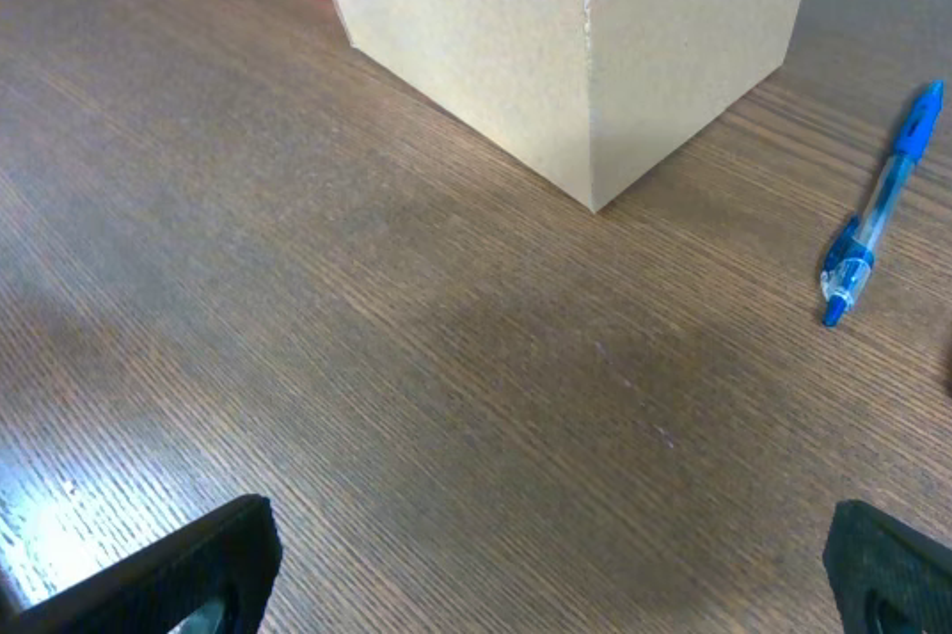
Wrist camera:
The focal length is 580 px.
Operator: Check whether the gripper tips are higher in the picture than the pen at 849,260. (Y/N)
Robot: N.
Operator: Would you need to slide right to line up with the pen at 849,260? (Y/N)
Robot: Y
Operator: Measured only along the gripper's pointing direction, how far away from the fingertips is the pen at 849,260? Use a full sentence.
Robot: Projected onto the approach axis, the distance from the fingertips to the pen at 849,260 comes to 13.1 cm.
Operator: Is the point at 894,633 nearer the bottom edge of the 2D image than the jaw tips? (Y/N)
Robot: Y.
